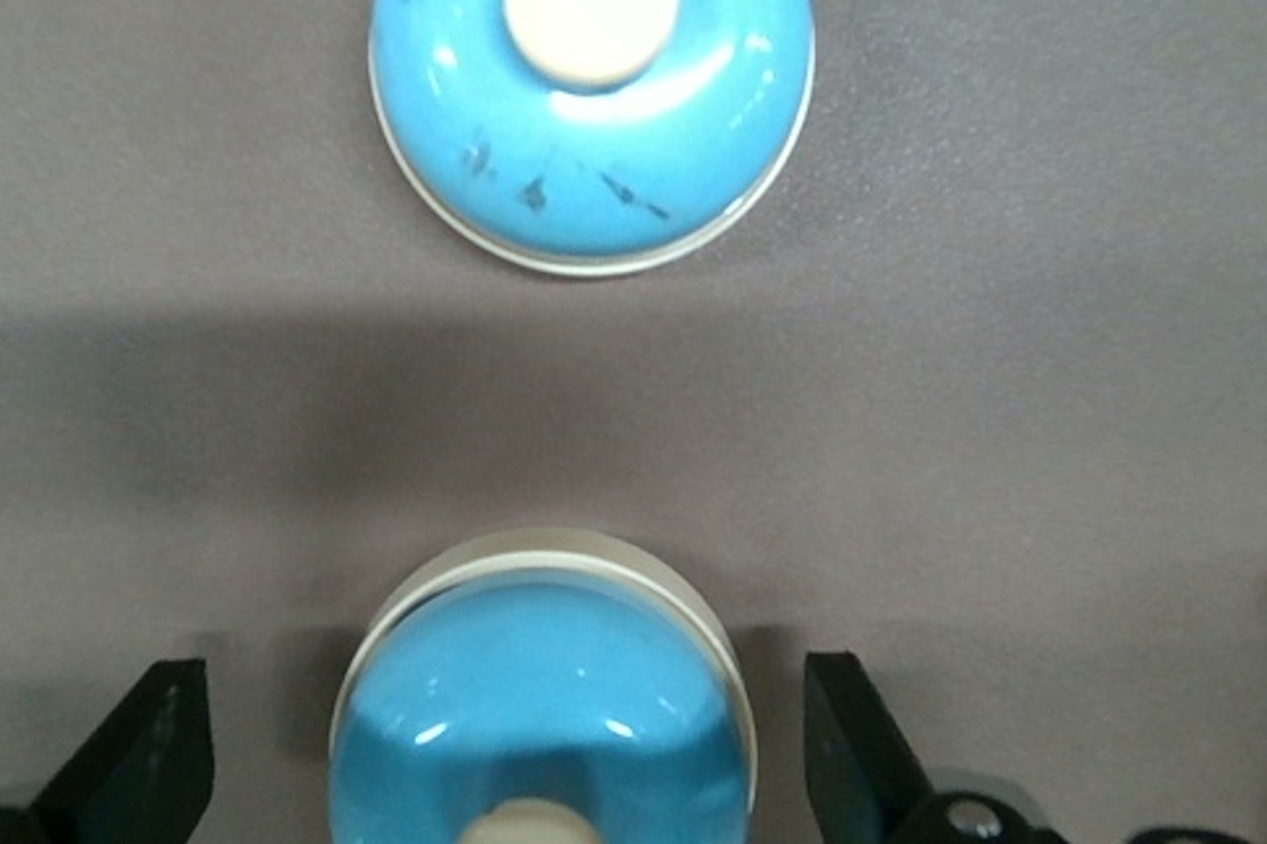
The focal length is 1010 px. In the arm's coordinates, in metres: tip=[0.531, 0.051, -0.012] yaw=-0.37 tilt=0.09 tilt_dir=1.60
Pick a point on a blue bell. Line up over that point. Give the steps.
Blue bell: pixel (539, 751)
Going straight down, the gripper lands at: (506, 675)
Error right in the image ≈ 0.009 m
Error up in the image ≈ 0.008 m (measured parallel to the ground, though from here the point appears below the landing spot)
Image right, in the arm's axes = (cos(yaw), sin(yaw)) = (cos(-0.37), sin(-0.37)) = (0.932, -0.362)
Image up, in the arm's axes = (-sin(yaw), cos(yaw)) = (0.362, 0.932)
Move = error right × image right + error up × image up = 0.009 × (0.932, -0.362) + 0.008 × (0.362, 0.932) = (0.011, 0.004) m
Target = tip + move = (0.531, 0.051) + (0.011, 0.004) = (0.542, 0.055) m
Length of the move = √(0.011² + 0.004²) = 0.012 m
Already lined up (within 0.02 m)? 0.012 < 0.02, so yes
